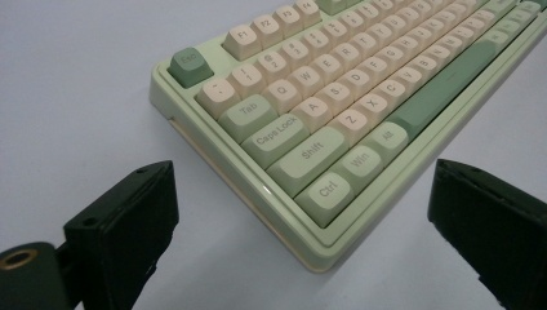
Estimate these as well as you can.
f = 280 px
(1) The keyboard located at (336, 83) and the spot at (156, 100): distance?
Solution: approximately 4.3 inches
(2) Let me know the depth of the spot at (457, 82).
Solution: approximately 6.8 inches
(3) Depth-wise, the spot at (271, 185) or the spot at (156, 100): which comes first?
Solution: the spot at (271, 185)
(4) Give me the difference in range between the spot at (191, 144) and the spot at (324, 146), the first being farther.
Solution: approximately 1.1 inches
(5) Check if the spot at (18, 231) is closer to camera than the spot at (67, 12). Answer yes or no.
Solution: yes
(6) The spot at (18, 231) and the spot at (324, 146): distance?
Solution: approximately 5.9 inches
